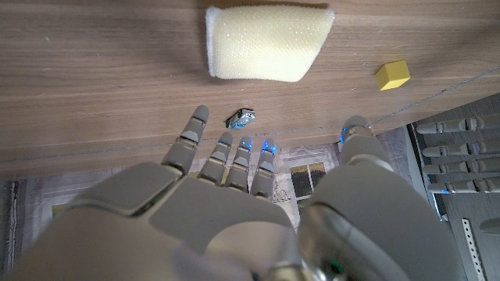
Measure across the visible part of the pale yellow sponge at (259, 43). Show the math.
Actual span ≈ 9.8 cm
Edges: (207, 43), (322, 43)
Span in the image = 322 − 207 = 115 px
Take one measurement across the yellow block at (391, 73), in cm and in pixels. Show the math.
Actual span ≈ 3.4 cm
Edges: (389, 62), (395, 87)
Span in the image = √((395 − 389)² + (87 − 62)²) = 26 px
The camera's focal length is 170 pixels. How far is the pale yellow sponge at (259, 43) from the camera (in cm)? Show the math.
Distance from the camera = focal length × actual span ÷ span in the image = 170 × 9.8 ÷ 115 = 14.5 cm
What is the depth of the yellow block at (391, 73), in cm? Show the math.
Distance from the camera = focal length × actual span ÷ span in the image = 170 × 3.4 ÷ 26 = 22.2 cm
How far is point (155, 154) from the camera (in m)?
0.54
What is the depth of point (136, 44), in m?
0.15
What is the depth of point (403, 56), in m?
0.23
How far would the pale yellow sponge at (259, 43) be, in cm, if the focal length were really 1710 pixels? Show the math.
Distance from the camera = focal length × actual span ÷ span in the image = 1710 × 9.8 ÷ 115 = 145.7 cm
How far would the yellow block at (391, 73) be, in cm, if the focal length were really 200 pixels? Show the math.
Distance from the camera = focal length × actual span ÷ span in the image = 200 × 3.4 ÷ 26 = 26.2 cm
